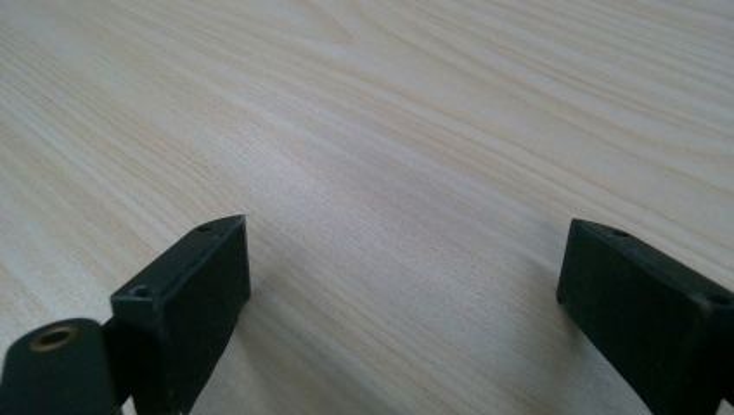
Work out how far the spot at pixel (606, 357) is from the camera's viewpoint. 7 cm
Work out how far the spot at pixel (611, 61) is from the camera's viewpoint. 14 cm
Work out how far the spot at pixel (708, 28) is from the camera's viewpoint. 15 cm
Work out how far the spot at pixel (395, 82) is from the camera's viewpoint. 14 cm
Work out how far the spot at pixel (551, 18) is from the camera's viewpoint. 16 cm
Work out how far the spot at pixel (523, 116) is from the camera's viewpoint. 13 cm
